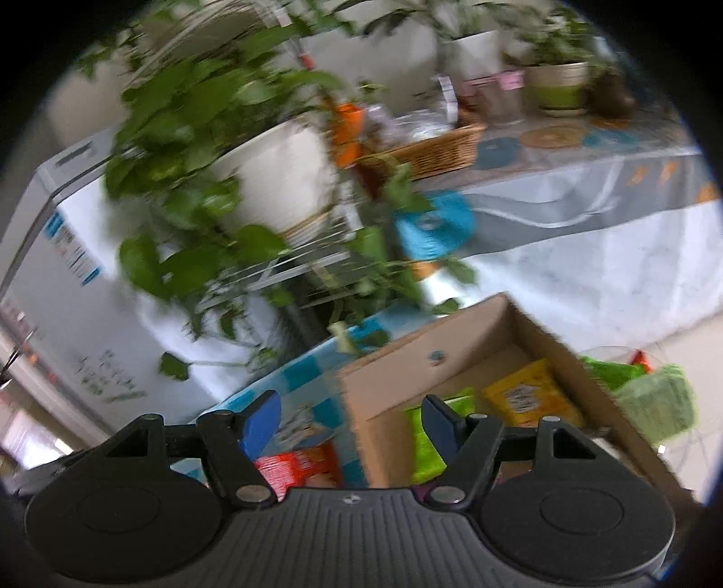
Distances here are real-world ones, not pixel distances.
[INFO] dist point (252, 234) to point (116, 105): 0.746 m
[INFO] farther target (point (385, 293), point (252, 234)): point (385, 293)
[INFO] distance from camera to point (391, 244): 0.436 m
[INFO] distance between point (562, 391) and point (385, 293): 0.238 m
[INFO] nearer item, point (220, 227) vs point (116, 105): point (220, 227)
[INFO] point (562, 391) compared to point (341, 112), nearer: point (562, 391)
